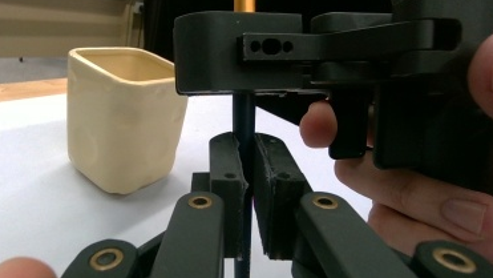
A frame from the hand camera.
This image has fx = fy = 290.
Q: What's the minimum gripper opening that fits around the cup in centimeters? Answer in a sentence.
A: Side to side, the width of the cup is about 10.0 centimetres.
